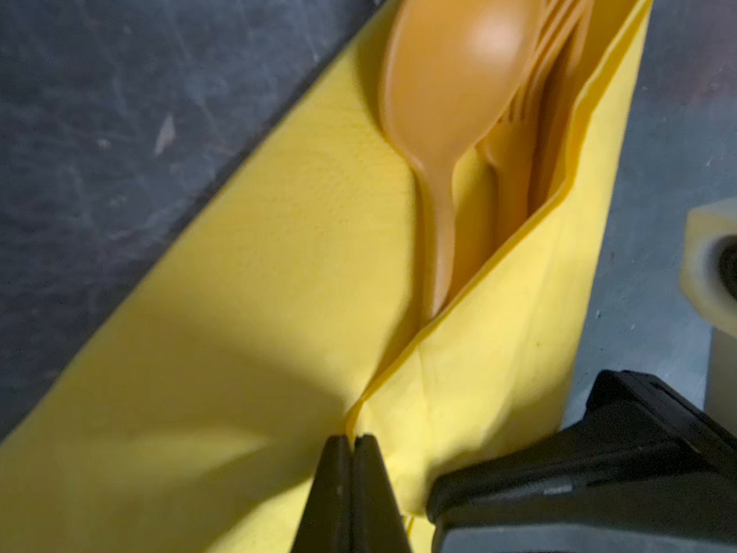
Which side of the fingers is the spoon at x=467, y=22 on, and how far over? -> right by 2.4 cm
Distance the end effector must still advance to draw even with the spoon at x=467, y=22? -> about 2.2 cm
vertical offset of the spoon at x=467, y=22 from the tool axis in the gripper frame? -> up by 9.1 cm
